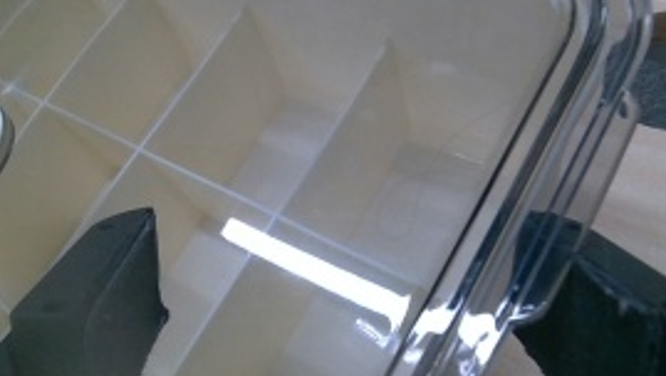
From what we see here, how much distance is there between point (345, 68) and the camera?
185 millimetres

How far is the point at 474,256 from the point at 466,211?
9.5cm

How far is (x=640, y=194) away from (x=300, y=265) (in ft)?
0.344

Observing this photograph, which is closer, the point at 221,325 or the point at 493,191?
the point at 493,191

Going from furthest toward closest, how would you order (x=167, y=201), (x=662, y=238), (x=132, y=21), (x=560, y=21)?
(x=132, y=21) > (x=167, y=201) > (x=662, y=238) > (x=560, y=21)

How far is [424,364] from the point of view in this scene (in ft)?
0.290

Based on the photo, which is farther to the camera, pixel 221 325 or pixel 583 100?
pixel 221 325

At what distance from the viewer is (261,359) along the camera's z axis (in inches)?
6.50

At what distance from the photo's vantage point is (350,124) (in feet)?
0.528

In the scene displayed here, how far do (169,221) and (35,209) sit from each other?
2.23 inches

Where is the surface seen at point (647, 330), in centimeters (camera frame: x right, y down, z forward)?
(4.1, 1.9, 7.3)

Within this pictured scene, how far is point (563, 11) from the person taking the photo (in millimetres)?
116

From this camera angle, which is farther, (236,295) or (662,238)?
(662,238)

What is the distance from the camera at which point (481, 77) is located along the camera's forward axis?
154 millimetres

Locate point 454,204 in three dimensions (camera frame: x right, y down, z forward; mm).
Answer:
(40, 6, 184)

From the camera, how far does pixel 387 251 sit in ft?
0.599

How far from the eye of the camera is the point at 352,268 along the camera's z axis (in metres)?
0.182

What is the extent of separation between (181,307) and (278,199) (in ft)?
0.178

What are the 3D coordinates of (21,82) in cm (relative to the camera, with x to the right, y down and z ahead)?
(-13.9, -4.7, 23.0)

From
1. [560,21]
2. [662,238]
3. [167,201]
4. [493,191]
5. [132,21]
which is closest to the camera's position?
[493,191]

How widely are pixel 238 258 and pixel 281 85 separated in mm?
71

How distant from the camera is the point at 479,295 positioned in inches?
3.50

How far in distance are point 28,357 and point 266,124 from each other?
163 millimetres
